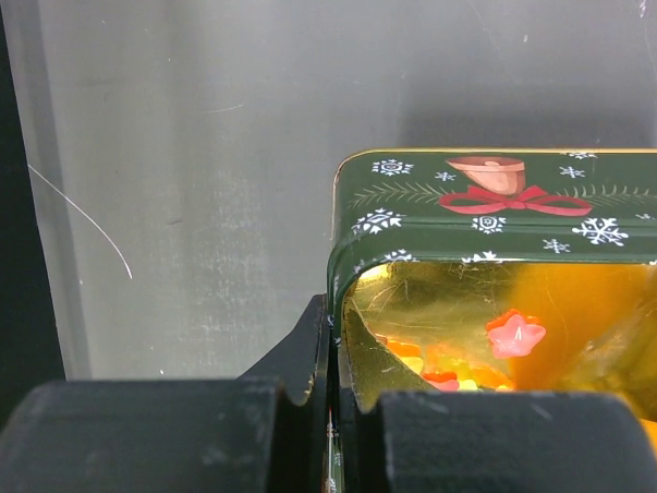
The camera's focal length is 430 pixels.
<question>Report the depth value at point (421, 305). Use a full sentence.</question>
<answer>The estimated depth of point (421, 305) from the camera is 15.5 cm.</answer>
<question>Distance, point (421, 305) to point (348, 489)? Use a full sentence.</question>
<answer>The estimated distance from point (348, 489) to point (421, 305) is 9.3 cm.</answer>
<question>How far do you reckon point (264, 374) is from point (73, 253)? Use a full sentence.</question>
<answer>The Euclidean distance from point (264, 374) to point (73, 253) measures 18.5 cm.</answer>
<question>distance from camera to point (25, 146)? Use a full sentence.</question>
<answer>The distance between the lens and point (25, 146) is 20.5 cm.</answer>
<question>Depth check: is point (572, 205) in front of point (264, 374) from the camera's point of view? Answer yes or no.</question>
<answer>no</answer>
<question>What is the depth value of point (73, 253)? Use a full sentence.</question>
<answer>The camera is separated from point (73, 253) by 21.9 cm.</answer>
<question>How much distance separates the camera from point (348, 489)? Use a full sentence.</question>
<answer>The distance between the lens and point (348, 489) is 6.9 cm.</answer>
